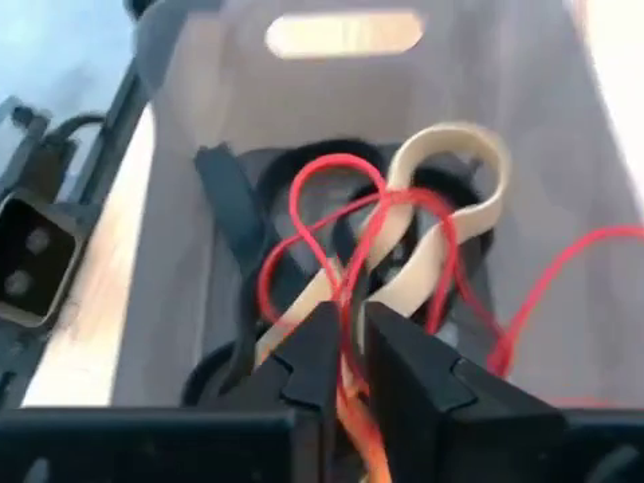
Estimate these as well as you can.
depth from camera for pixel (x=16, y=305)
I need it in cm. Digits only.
15.8

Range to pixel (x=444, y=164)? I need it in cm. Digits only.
18.2

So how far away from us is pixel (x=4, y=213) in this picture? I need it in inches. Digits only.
5.9

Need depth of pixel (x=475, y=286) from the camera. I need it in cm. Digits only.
18.2

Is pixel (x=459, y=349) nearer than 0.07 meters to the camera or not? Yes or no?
no

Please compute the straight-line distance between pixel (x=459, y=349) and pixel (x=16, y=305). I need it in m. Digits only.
0.170

